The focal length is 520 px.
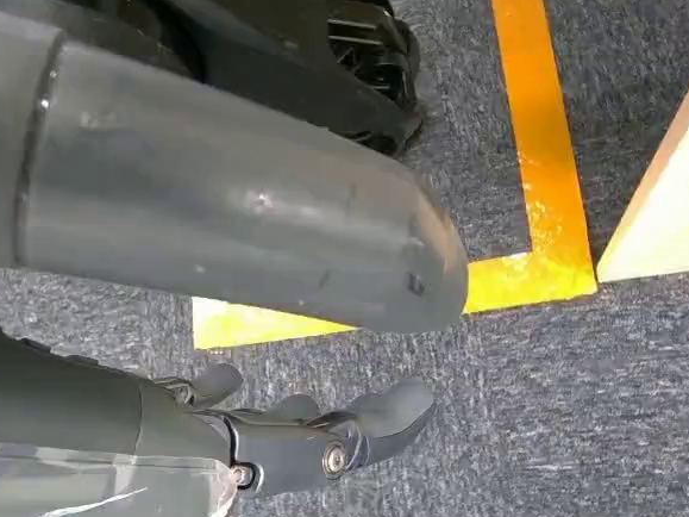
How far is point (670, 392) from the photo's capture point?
594mm

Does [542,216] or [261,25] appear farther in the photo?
[542,216]

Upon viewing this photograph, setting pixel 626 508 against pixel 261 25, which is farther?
pixel 626 508

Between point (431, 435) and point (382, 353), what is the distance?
0.393 ft

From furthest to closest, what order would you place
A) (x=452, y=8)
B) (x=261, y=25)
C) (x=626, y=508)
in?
1. (x=452, y=8)
2. (x=626, y=508)
3. (x=261, y=25)

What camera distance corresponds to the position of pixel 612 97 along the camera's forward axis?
69.8 centimetres

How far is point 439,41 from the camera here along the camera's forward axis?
796mm

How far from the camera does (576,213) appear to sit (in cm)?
67.2

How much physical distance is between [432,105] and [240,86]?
57.9cm

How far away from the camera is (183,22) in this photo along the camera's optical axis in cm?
19.7

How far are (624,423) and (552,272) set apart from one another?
0.19 m

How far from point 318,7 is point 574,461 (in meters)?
0.57

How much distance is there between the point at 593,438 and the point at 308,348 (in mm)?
363

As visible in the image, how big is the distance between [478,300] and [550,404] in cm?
14.7

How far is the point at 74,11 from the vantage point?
0.533ft

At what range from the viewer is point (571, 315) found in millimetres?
644

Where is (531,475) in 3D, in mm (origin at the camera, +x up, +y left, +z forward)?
(-252, -215, 610)

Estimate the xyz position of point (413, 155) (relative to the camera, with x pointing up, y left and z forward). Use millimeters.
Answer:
(149, -97, 758)

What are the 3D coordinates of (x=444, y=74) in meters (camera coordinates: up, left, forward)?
(0.271, -0.145, 0.778)

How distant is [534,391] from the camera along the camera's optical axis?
633mm

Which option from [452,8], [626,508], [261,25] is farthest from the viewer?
[452,8]

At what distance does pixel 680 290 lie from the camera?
618mm

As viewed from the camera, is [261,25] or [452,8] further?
[452,8]
